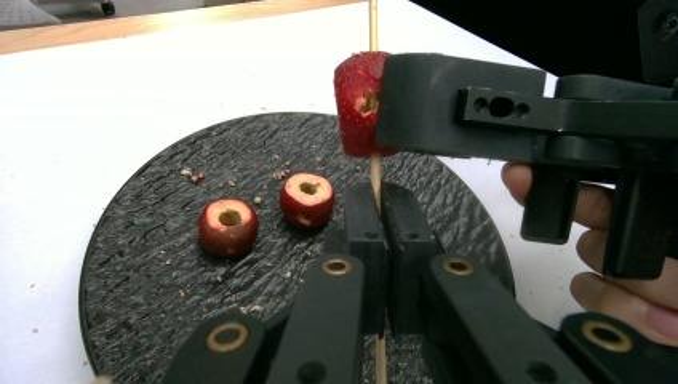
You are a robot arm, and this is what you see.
What does the smaller red fruit at (x=307, y=191) measure across? (Unit: mm) Use a full sentence. -> The estimated width of the smaller red fruit at (x=307, y=191) is 29 mm.
I want to know how far the smaller red fruit at (x=307, y=191) is from the black plate at (x=155, y=285). (Unit: mm) Use a full sentence. -> In the real scene, the smaller red fruit at (x=307, y=191) and the black plate at (x=155, y=285) are separated by 88 mm, point to point.
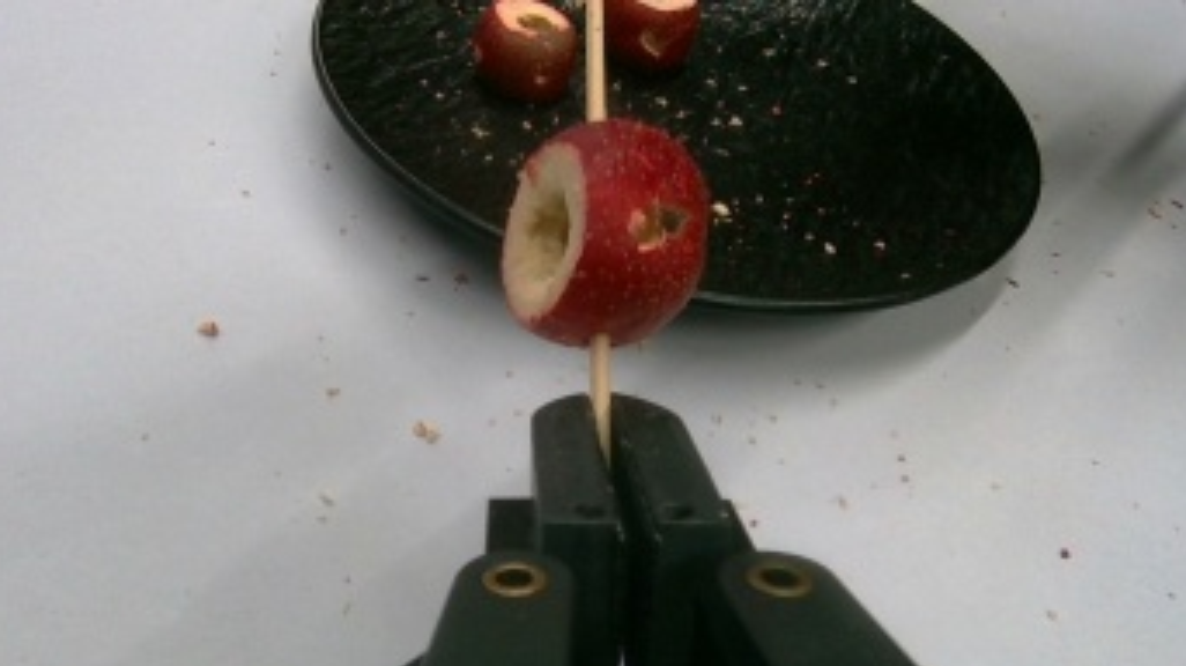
What does the cored red fruit at (x=608, y=209) measure across? (Unit: mm) Use a full sentence. -> The estimated width of the cored red fruit at (x=608, y=209) is 25 mm.
I want to know how far the cored red fruit at (x=608, y=209) is from the black plate at (x=844, y=116). (Unit: mm) Use a full sentence. -> In the real scene, the cored red fruit at (x=608, y=209) and the black plate at (x=844, y=116) are separated by 189 mm, point to point.
